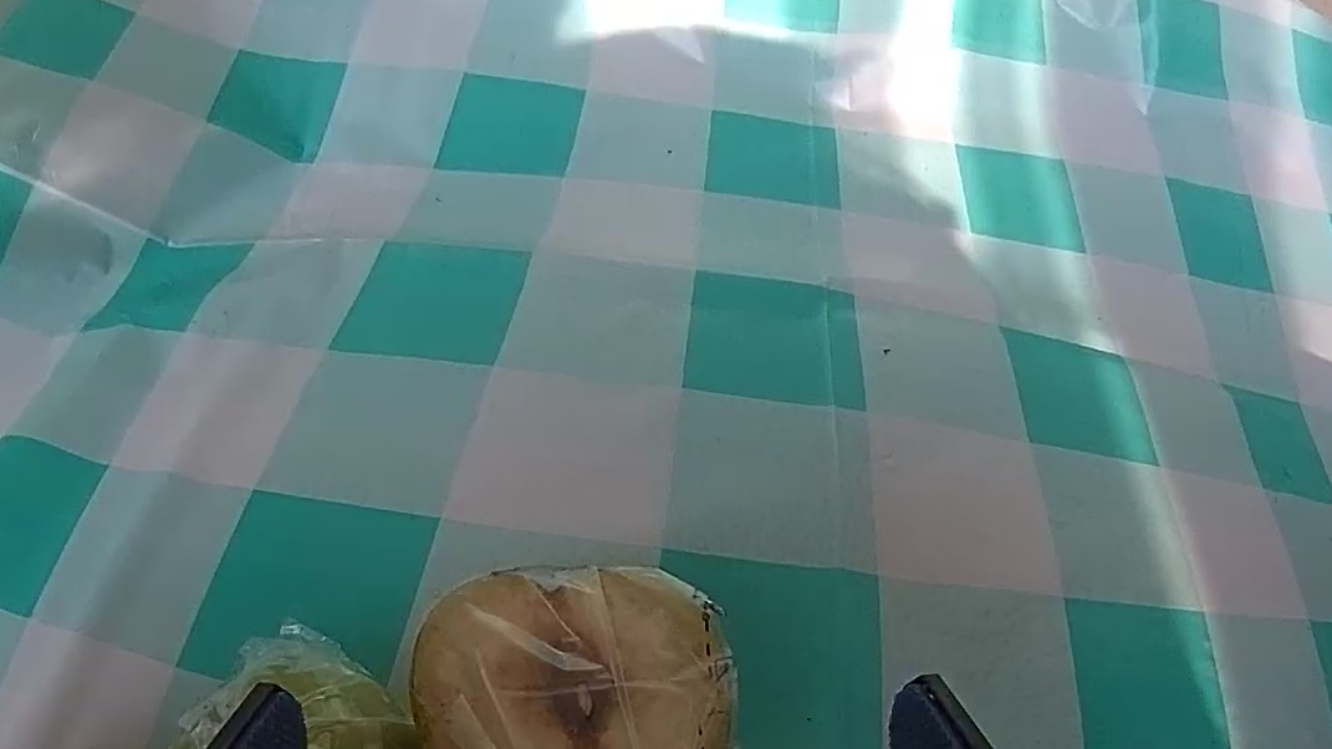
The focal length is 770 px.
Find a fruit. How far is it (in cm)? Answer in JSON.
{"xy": [572, 703], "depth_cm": 13.4}
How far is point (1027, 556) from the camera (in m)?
0.189
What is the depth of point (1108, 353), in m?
0.241
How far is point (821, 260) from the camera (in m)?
0.264
